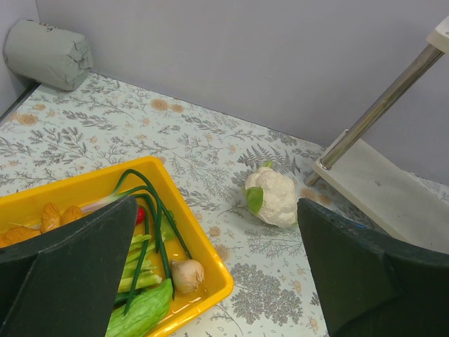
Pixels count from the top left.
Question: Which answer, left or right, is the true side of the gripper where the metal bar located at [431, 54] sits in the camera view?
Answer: right

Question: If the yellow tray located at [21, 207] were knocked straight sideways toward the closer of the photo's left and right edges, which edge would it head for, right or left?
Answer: left

